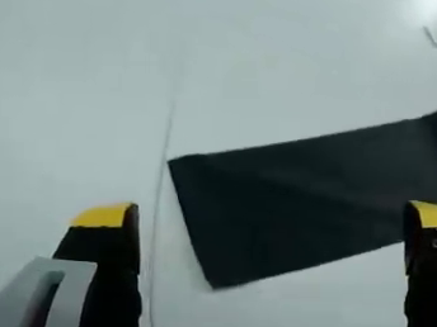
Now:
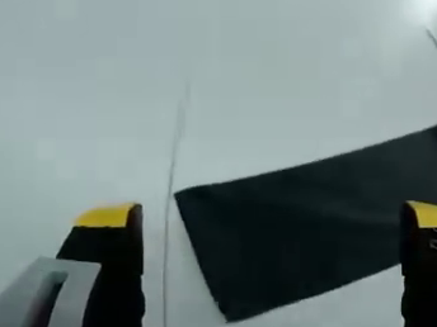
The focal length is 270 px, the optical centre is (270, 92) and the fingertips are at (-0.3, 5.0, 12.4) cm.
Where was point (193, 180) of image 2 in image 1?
[186, 149]
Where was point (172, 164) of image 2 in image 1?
[166, 134]
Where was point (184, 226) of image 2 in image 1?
[176, 192]
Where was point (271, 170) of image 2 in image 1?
[261, 144]
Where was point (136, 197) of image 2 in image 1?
[130, 182]
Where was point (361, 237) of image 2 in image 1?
[349, 217]
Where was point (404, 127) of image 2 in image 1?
[395, 114]
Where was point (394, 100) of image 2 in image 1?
[387, 89]
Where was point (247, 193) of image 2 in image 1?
[237, 165]
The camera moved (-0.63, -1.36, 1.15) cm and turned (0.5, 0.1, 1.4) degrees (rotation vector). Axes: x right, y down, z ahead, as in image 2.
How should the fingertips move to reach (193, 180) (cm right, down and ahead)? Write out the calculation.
Match in image 1: (186, 149)
Lens distortion: too large to triangulate
Depth ~ 15.8 cm
Right of the camera ~ -4.8 cm
Down from the camera ~ 5.5 cm
Offset = (right, down, depth) - fingertips = (-4.8, 5.5, 15.8) - (-0.3, 5.0, 12.4) = (-4.5, 0.5, 3.4) cm
Would closing now pinch that exact spot? no
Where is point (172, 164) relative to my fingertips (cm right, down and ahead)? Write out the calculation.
Match in image 1: (166, 134)
Lens distortion: noticeable, but triangulation still works here
Without the rotation = (166, 134) rotated by (-0.5, -0.1, -1.4) degrees = (166, 139)
Parallax in y = 139 - 164 = -25 px
Pixels from centre = 139 - 92 = 47 px
Depth = (focal length * move down - pixels from centre * move ahead) / parallax = (270 * (-1.36) - 47 * 1.15) / (-25) = (-367.2 - 54.05) / (-25) = -421.25 / (-25) = 16.9 cm
Right of the camera ~ -6.6 cm
Down from the camera ~ 4.8 cm
Offset = (right, down, depth) - fingertips = (-6.6, 4.8, 16.9) - (-0.3, 5.0, 12.4) = (-6.3, -0.2, 4.5) cm
Would closing now pinch that exact spot? no
